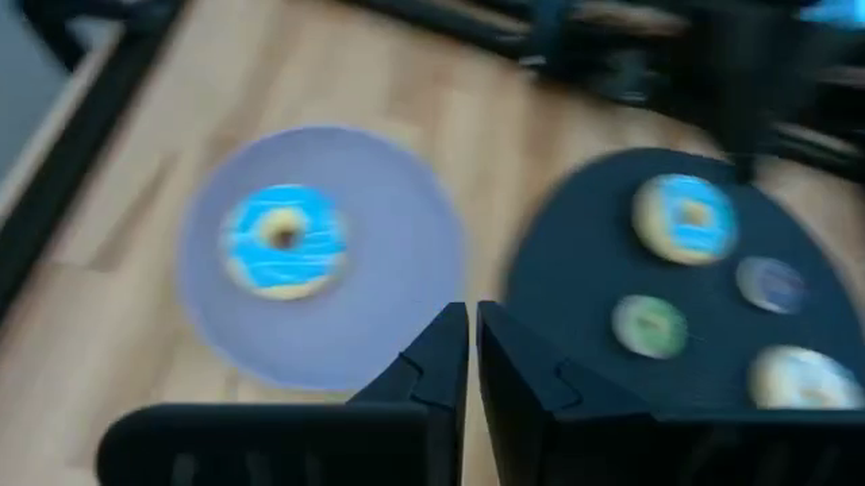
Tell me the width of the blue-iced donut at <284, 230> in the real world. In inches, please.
3.1 in.
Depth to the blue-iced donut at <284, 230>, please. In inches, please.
11.7 in.
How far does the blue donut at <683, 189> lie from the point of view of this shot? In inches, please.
15.4 in.
